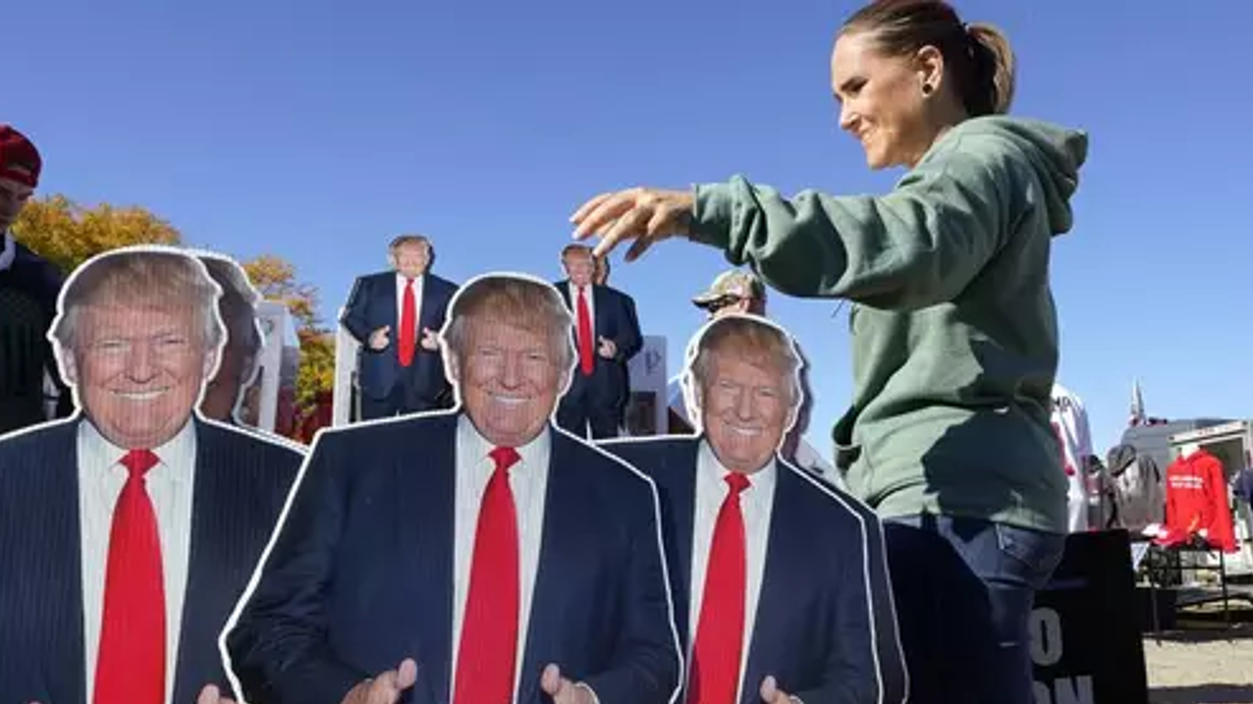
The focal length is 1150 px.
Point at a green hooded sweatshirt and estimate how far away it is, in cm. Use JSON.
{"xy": [934, 313], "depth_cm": 213.2}
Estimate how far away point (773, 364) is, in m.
2.192
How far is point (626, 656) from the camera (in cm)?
196.6
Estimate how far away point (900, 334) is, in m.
2.193
